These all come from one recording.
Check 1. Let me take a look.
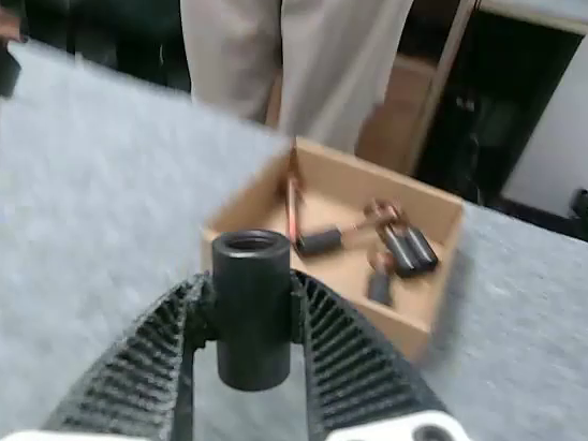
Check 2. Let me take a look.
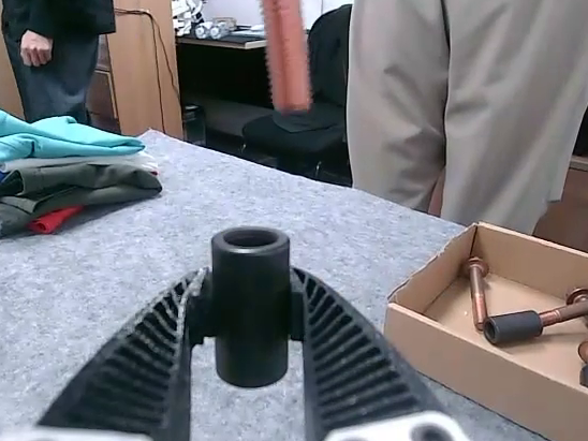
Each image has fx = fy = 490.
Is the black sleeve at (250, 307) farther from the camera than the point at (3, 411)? No
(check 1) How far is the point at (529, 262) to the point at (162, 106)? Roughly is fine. Around 392 millimetres
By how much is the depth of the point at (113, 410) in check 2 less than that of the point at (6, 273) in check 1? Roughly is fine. 236 millimetres
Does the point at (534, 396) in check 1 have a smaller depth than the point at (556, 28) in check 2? Yes
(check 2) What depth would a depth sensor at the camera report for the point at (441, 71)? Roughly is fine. Around 670 millimetres
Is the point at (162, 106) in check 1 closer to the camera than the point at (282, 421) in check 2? No
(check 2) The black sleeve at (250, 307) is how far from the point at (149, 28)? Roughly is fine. Around 2500 millimetres
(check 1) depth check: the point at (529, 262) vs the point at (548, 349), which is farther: The point at (529, 262)
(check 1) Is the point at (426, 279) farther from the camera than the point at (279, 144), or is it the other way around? The point at (279, 144)
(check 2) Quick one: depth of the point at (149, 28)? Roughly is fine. Around 2334 millimetres
